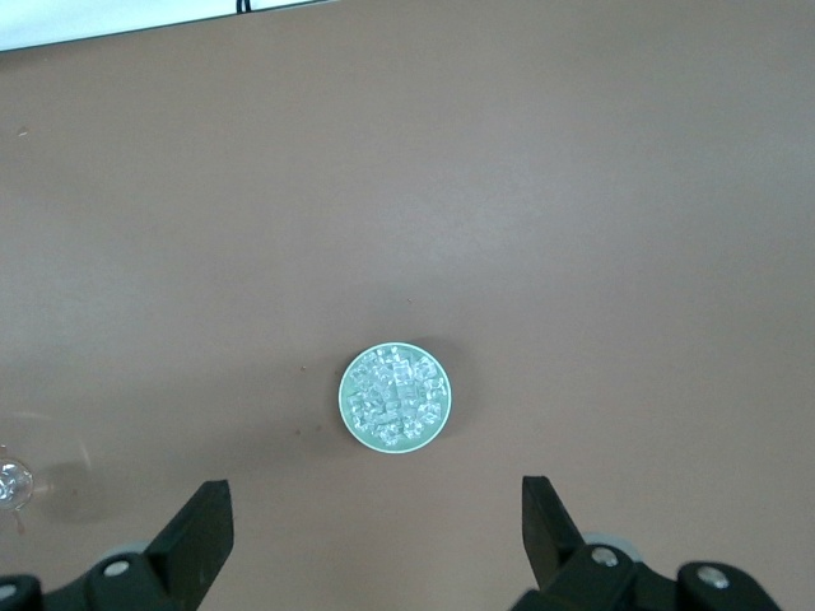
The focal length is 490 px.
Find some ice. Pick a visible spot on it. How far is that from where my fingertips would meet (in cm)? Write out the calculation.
Where the fingertips would meet: at (377, 486), depth ≈ 16.4 cm
Ice: at (396, 399), depth ≈ 60.4 cm
Forward = object depth - fingertip depth = 60.4 - 16.4 = 44.0 cm
Right of the fingertips ≈ -0.6 cm
Down from the fingertips ≈ 5.2 cm
Total distance = √(forward² + right² + down²) = √(44.0² + (-0.6)² + 5.2²) = 44.3 cm
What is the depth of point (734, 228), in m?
0.632
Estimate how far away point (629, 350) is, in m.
0.641
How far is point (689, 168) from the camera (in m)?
0.627
